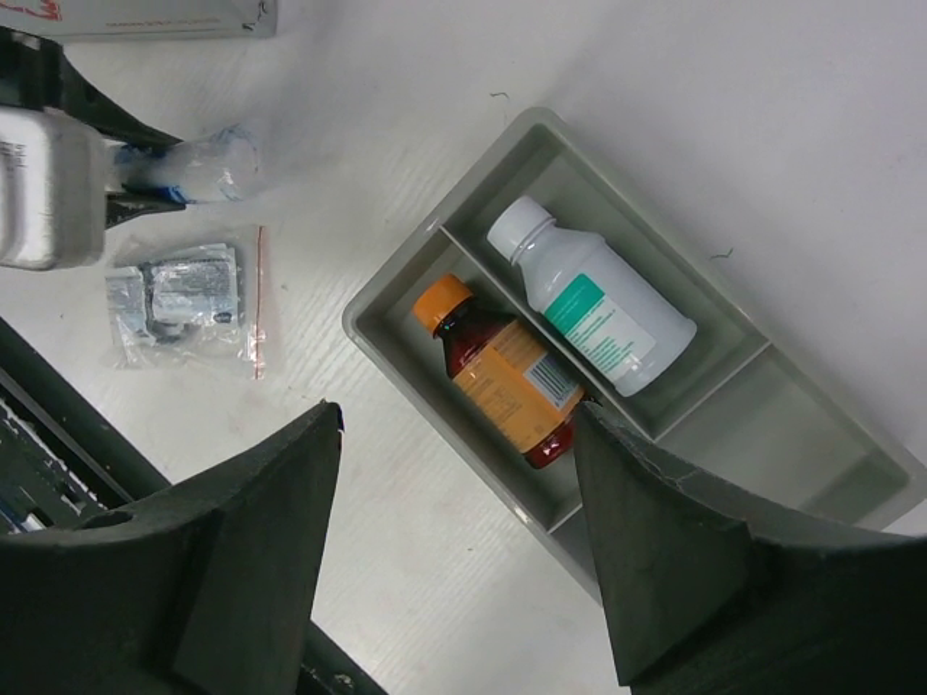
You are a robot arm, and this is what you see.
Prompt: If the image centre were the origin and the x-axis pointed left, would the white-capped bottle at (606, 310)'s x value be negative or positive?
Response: negative

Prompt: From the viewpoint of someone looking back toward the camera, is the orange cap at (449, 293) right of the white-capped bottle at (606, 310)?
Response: yes

